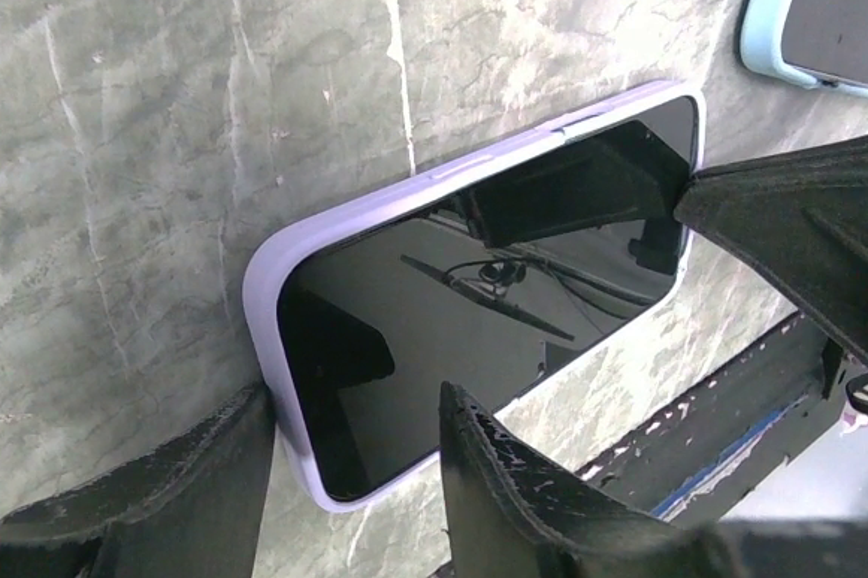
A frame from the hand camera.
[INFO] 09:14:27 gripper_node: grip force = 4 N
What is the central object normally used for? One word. Communication
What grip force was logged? The logged grip force was 4 N.
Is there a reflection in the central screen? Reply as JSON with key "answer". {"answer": "yes"}
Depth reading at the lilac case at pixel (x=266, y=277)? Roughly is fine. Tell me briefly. Looks like 5 in.
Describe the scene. A phone in a lilac case lies on a grey, marble-patterned surface, with its dark screen reflecting things above it. Black gripper fingers reach in from the bottom and right. Part of a light blue-edged object shows at the top right, and a worn dark edge with chipped paint is at the lower right.
